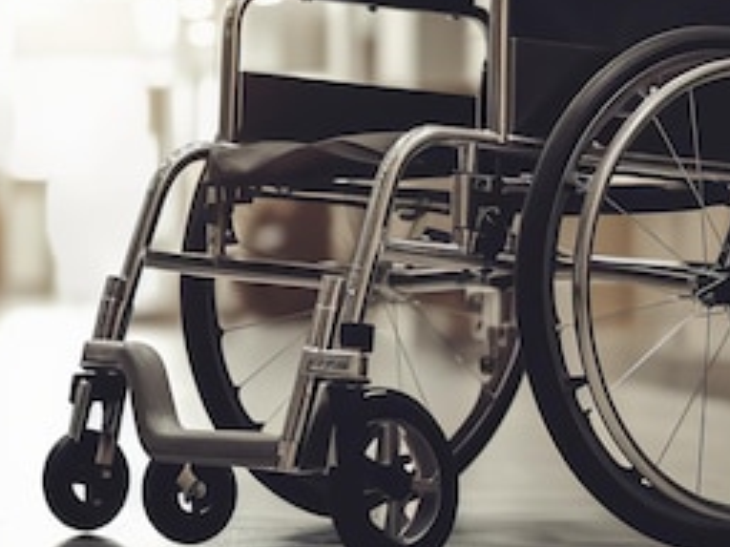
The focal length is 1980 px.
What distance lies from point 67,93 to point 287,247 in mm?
10027

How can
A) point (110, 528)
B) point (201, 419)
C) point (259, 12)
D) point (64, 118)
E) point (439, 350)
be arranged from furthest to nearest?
point (64, 118) > point (259, 12) > point (439, 350) > point (201, 419) > point (110, 528)

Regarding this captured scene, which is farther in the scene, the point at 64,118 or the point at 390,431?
the point at 64,118

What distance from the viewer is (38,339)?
25.1 ft

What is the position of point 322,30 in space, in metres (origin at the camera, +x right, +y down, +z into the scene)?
(-0.35, -1.97, 15.98)

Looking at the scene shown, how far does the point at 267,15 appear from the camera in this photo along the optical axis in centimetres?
1588

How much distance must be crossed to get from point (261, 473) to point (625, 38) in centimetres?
60

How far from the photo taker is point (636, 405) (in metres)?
4.13

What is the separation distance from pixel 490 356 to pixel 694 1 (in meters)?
0.50

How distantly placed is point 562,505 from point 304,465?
2.30ft

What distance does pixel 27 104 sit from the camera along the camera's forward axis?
18732 mm

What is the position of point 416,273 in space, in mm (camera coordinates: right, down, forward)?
(54, 0, 2072)

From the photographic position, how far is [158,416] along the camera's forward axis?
6.28 feet

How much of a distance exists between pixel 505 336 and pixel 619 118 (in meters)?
0.34

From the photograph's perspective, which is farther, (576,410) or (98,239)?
(98,239)

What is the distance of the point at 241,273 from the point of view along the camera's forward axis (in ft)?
6.58

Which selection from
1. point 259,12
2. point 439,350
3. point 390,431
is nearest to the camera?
point 390,431

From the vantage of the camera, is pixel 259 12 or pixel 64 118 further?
pixel 64 118

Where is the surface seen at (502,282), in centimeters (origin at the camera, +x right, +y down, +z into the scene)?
(14, 1, 206)

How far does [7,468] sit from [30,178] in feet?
51.3

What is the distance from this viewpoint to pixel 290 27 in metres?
16.5

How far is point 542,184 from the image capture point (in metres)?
1.85

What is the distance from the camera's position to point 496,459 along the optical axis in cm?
298
